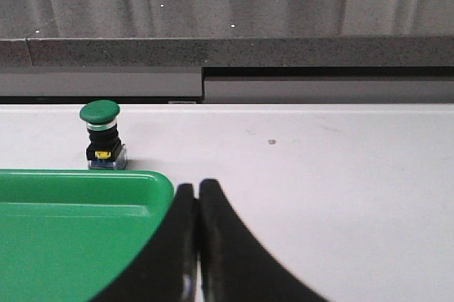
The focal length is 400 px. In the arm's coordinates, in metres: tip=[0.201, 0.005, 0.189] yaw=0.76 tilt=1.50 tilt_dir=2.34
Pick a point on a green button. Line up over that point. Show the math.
Green button: at (102, 111)
Going straight down, the gripper lands: below the picture
Error right in the picture ~ -0.102 m
Error up in the picture ~ 0.254 m
Picture right, in the arm's axes = (cos(yaw), sin(yaw)) = (cos(0.76), sin(0.76)) = (0.725, 0.689)
Picture up, in the arm's axes = (-sin(yaw), cos(yaw)) = (-0.689, 0.725)
Move = error right * picture right + error up * picture up = -0.102 * (0.725, 0.689) + 0.254 * (-0.689, 0.725) = (-0.249, 0.114) m
New position = tip + move = (0.201, 0.005) + (-0.249, 0.114) = (-0.048, 0.119) m
Distance to move = sqrt((-0.249)**2 + 0.114**2) = 0.274 m
Lined up before the move (within 0.02 m)? 0.274 >= 0.02, so no
